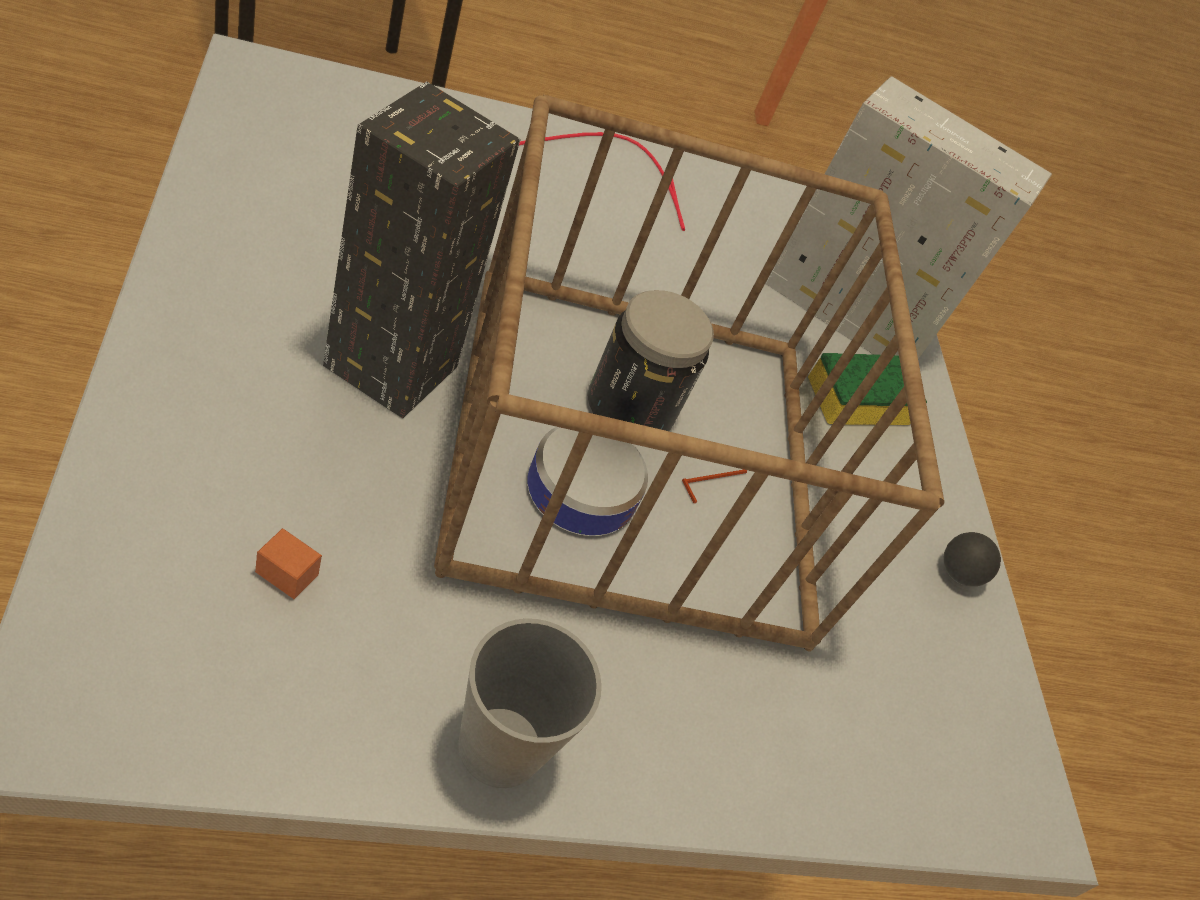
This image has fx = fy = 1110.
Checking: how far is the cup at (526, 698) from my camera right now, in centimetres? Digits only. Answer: 69.3
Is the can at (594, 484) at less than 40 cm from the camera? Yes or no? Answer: No.
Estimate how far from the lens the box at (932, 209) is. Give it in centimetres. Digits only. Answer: 92.0
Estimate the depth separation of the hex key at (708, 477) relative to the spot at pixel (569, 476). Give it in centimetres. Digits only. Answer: 21.3
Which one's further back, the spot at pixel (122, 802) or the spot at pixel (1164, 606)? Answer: spot at pixel (1164, 606)
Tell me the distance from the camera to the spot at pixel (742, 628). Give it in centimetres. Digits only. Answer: 78.4
